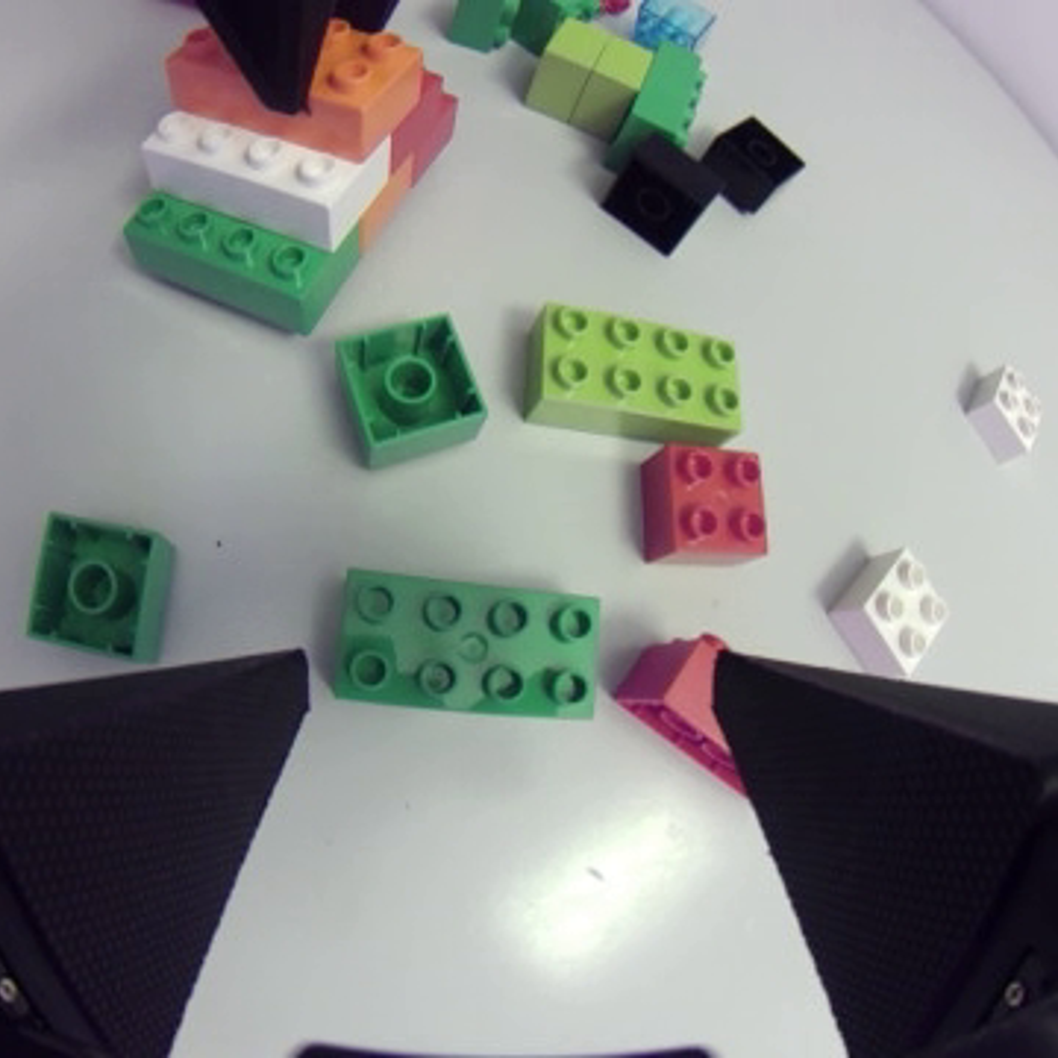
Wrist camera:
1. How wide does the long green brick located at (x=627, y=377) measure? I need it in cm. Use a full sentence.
The long green brick located at (x=627, y=377) has a width of 3.4 centimeters.
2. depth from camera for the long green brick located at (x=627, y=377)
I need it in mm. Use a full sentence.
The depth of the long green brick located at (x=627, y=377) is 186 millimeters.
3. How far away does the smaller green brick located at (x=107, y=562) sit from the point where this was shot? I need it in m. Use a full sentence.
The camera is separated from the smaller green brick located at (x=107, y=562) by 0.138 meters.
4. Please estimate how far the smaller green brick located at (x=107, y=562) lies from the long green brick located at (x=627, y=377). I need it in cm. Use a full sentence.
The distance from the smaller green brick located at (x=107, y=562) to the long green brick located at (x=627, y=377) is 14.6 centimeters.
